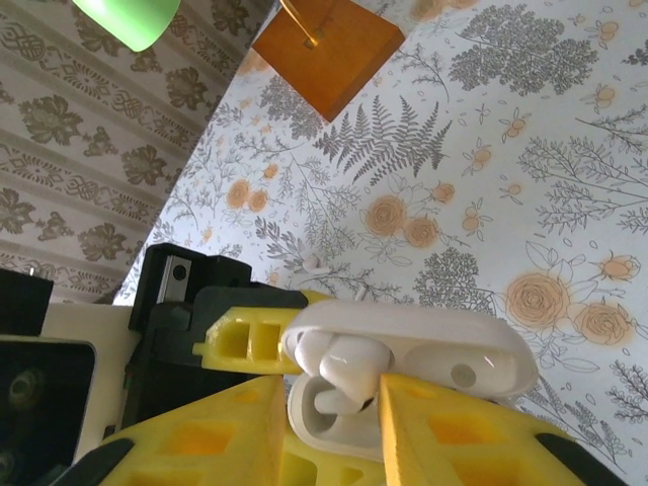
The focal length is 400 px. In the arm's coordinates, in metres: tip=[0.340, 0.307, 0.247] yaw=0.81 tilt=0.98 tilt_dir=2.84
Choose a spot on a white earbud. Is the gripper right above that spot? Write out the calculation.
White earbud: pixel (349, 368)
Spot straight below the gripper: (335, 393)
Gap right in the image ≈ 0.006 m
Gap up in the image ≈ 0.006 m
Image right, in the arm's axes = (cos(yaw), sin(yaw)) = (cos(0.81), sin(0.81)) = (0.689, 0.724)
Image up, in the arm's axes = (-sin(yaw), cos(yaw)) = (-0.724, 0.689)
Move = gap right × image right + gap up × image up = 0.006 × (0.689, 0.724) + 0.006 × (-0.724, 0.689) = (0.000, 0.008) m
New position = tip + move = (0.340, 0.307) + (0.000, 0.008) = (0.340, 0.315) m
Length of the move = √(0.000² + 0.008²) = 0.008 m
Lined up (within 0.02 m)? 0.008 < 0.02, so yes
